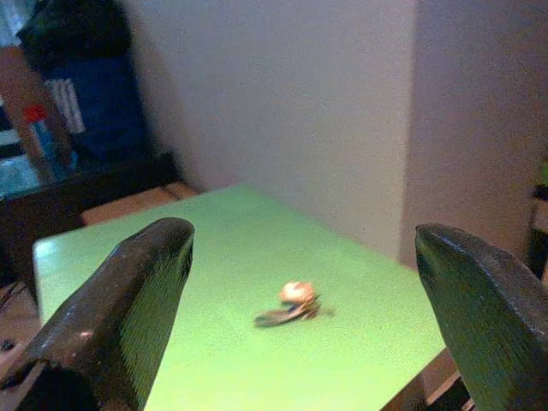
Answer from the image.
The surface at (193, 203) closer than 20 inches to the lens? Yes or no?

No.

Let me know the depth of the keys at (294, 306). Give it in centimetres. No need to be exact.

~45 centimetres.

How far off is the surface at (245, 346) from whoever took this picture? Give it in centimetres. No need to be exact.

~41 centimetres.

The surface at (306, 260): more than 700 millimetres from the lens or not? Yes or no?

No.

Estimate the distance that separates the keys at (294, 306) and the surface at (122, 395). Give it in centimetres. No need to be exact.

~40 centimetres.

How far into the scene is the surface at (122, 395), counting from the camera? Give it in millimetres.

~65 millimetres.

